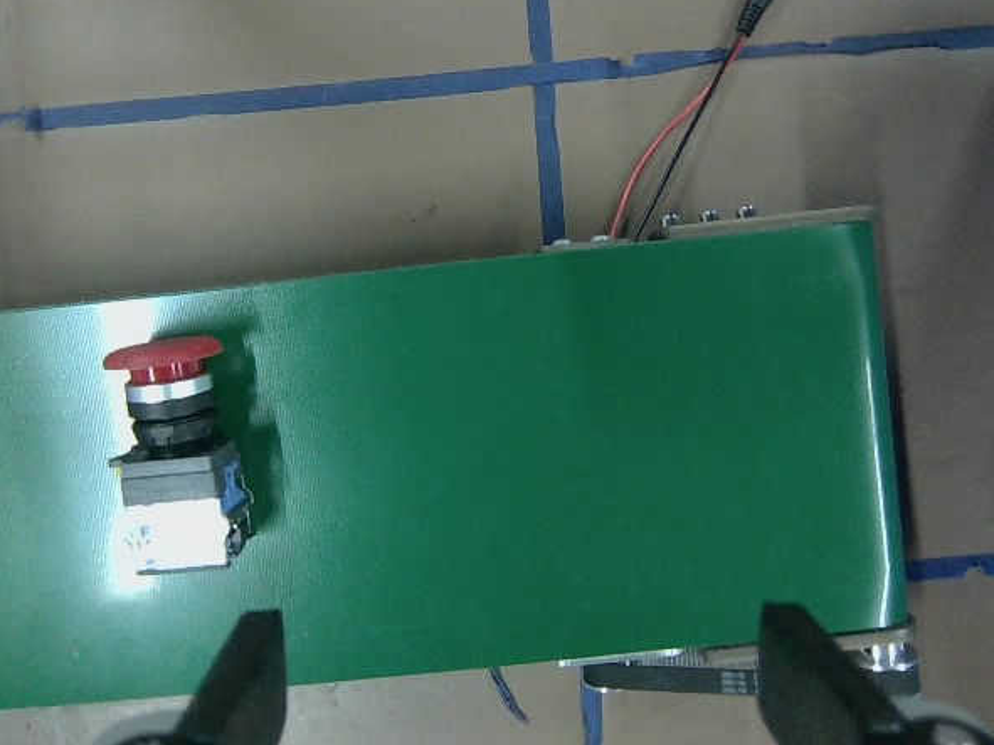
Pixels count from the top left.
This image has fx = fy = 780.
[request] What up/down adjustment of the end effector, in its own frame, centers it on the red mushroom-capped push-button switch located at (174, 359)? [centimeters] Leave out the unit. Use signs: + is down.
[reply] -4.1
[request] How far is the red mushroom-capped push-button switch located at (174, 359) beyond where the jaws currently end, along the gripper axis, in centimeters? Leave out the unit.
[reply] 11.5
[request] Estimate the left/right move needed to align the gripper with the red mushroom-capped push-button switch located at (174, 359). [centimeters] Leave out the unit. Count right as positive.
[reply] -11.2
